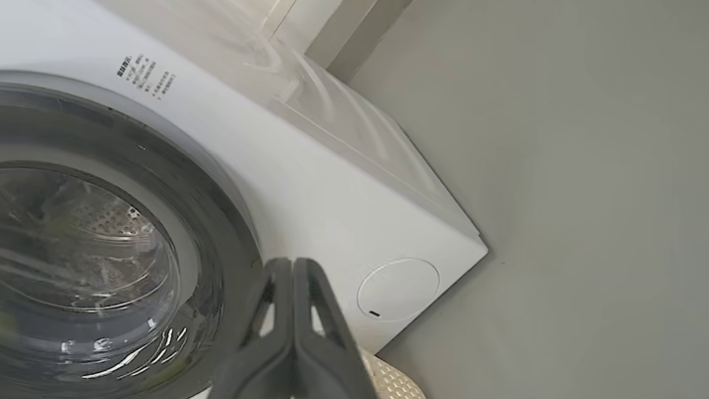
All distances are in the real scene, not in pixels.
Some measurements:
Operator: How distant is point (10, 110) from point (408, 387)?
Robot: Point (10, 110) lies at a distance from point (408, 387) of about 481 millimetres.
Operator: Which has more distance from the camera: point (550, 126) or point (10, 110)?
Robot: In terms of distance to the camera, between point (10, 110) and point (550, 126) the larger belongs to point (550, 126).
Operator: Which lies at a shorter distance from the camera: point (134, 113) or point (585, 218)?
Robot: For point (134, 113) versus point (585, 218), closer to the camera is point (134, 113).
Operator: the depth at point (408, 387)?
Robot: The range from the camera to point (408, 387) is 560 millimetres.
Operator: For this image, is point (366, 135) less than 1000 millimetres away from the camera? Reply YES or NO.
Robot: YES
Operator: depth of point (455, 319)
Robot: The depth of point (455, 319) is 623 millimetres.
